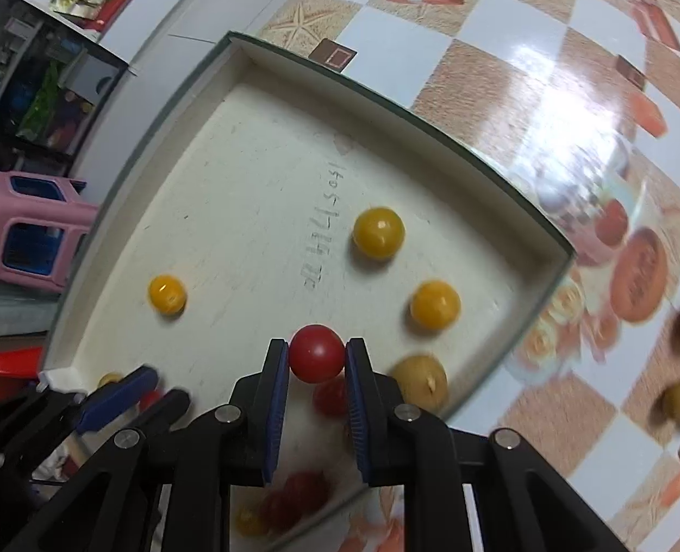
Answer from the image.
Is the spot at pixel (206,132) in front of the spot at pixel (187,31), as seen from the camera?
Yes.
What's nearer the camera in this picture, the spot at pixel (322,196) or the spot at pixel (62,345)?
The spot at pixel (322,196).
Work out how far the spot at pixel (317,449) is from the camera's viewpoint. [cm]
16.0 cm.
